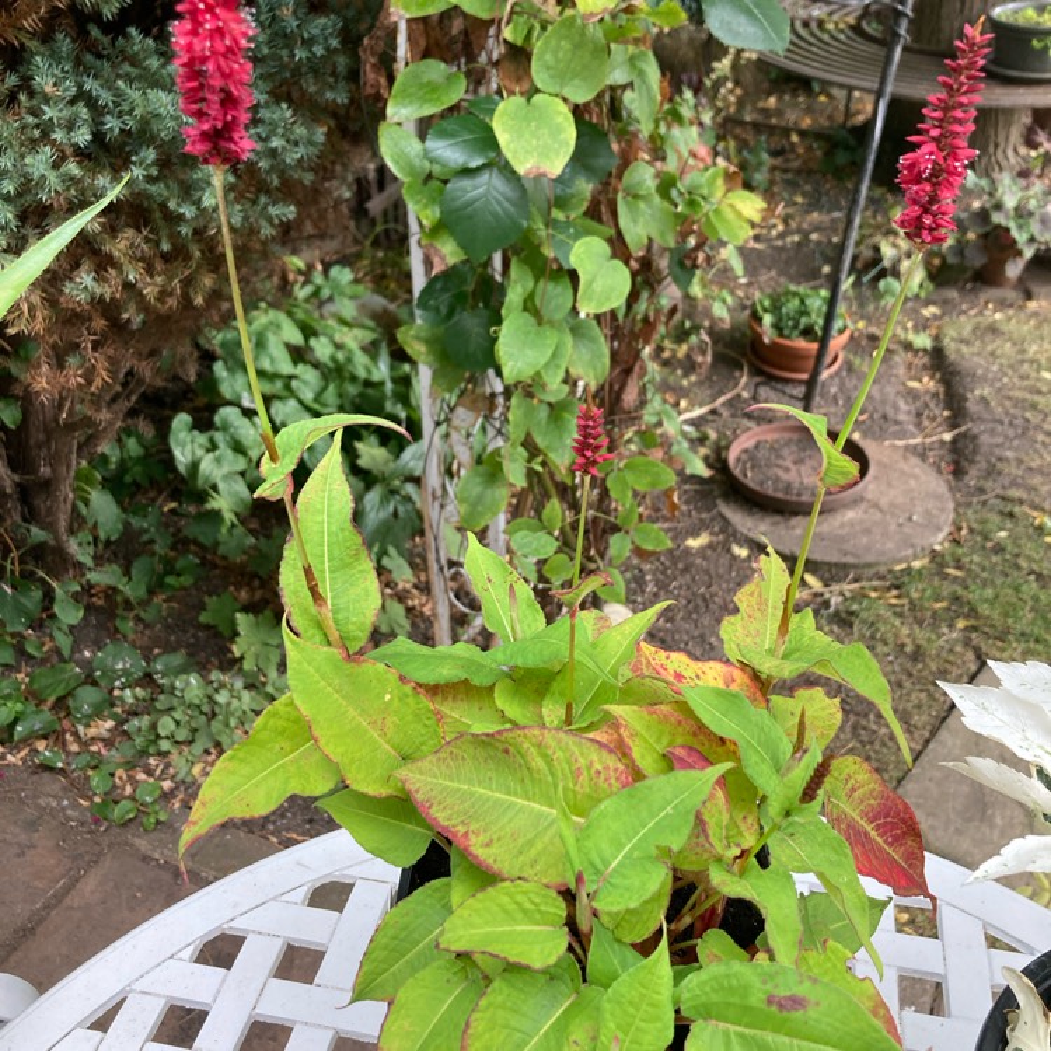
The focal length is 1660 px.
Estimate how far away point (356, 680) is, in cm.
98.6
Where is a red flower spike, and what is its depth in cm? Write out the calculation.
Pixel: (942, 145)
Opposite edges: (917, 243), (978, 21)
Span in pixels = √((978 - 917)² + (243 - 21)²) = 230 px
Real span ≈ 12.5 cm
Depth = focal length · real span / span in pixels = 1660 · 12.5 / 230 = 90.2 cm
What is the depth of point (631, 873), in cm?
88.8
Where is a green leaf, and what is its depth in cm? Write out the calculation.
Pixel: (514, 795)
Opposite edges: (416, 803), (629, 781)
Span in pixels = √((629 - 416)² + (803 - 781)²) = 214 px
Real span ≈ 12.1 cm
Depth = focal length · real span / span in pixels = 1660 · 12.1 / 214 = 93.9 cm
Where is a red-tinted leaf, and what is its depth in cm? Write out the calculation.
Pixel: (876, 826)
Opposite edges: (834, 760), (932, 901)
Span in pixels = √((932 - 834)² + (901 - 760)²) = 172 px
Real span ≈ 10.2 cm
Depth = focal length · real span / span in pixels = 1660 · 10.2 / 172 = 98.4 cm
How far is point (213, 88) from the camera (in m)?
0.848
